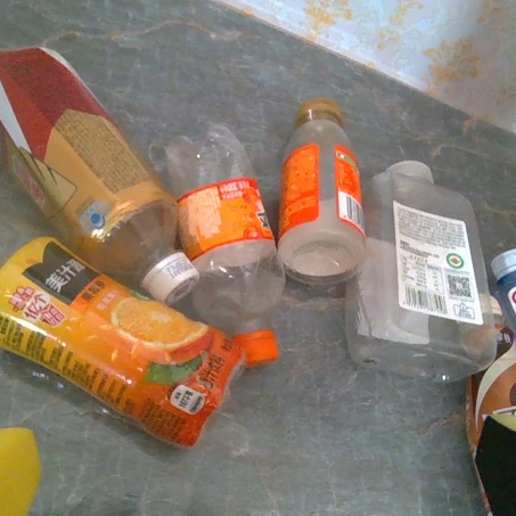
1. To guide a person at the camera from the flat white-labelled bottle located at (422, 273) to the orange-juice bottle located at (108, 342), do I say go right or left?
left
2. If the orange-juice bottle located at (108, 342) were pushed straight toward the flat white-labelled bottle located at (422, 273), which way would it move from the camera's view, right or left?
right
